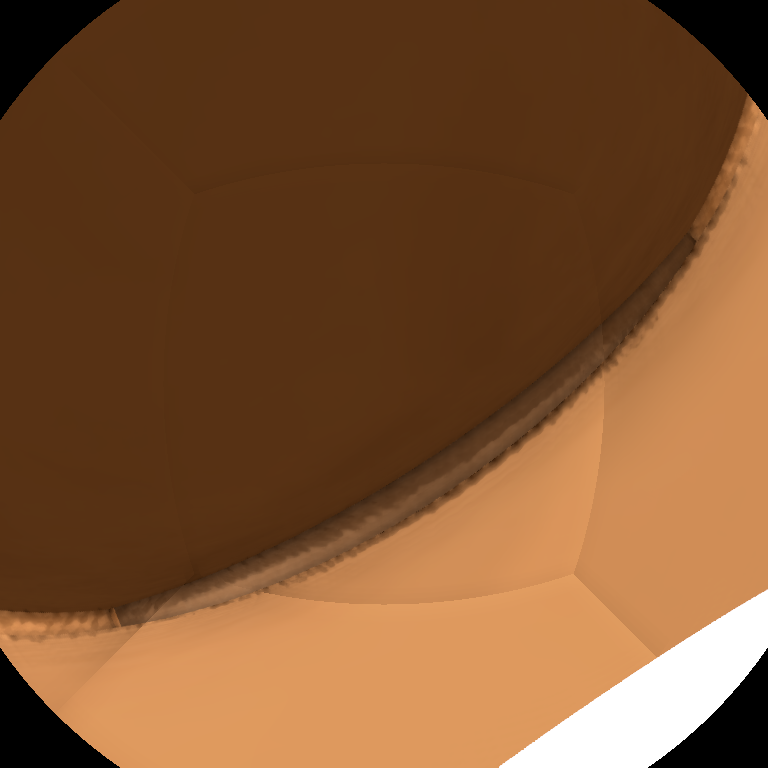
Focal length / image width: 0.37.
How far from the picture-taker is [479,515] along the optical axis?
0.089 meters

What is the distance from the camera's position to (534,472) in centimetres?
9.1

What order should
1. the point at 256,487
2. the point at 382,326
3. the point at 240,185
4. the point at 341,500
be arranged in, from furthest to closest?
the point at 341,500 > the point at 256,487 > the point at 382,326 > the point at 240,185

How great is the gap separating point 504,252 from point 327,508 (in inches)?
25.63

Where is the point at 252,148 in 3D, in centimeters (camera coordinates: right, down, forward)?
(-4.2, -7.6, 6.1)

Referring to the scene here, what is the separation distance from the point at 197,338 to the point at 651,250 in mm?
1128

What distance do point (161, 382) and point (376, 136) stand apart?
14.8 cm

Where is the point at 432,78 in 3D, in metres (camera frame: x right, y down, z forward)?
(0.019, -0.118, 0.060)

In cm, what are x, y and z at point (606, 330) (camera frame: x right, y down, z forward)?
(94.9, -22.8, 92.0)

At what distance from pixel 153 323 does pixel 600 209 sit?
0.386 meters

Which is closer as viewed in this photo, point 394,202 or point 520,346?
point 394,202

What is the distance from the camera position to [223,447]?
0.615 ft

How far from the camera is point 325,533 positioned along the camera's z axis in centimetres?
79.1

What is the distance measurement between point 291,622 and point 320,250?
0.143 metres

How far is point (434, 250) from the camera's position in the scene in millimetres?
148

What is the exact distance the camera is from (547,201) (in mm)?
154

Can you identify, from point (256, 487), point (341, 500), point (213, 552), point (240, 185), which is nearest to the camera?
point (240, 185)

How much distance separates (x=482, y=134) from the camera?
9.1 cm

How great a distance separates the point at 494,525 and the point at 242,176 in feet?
0.424

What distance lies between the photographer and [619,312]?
3.094 ft

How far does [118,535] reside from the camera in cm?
18.8

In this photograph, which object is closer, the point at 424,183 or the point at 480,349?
the point at 424,183

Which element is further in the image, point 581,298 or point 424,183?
point 581,298
